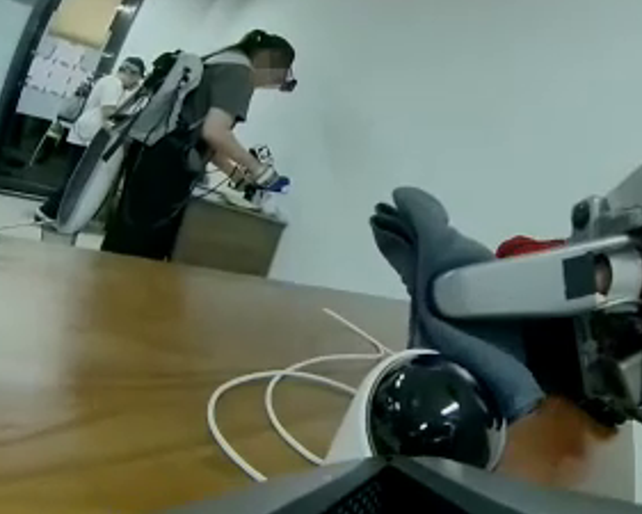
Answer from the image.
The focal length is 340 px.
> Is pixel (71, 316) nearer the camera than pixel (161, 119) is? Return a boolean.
true
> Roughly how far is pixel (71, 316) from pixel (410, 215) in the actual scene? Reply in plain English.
Roughly 28.1 centimeters in a straight line.
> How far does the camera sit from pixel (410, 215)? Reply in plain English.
Looks like 18.5 centimeters.
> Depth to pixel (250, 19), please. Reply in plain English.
Around 269.7 centimeters.
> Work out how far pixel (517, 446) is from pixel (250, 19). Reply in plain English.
Estimated: 338.0 centimeters.
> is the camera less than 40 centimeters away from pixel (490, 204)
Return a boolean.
false
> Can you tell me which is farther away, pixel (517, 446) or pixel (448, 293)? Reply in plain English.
Pixel (517, 446).
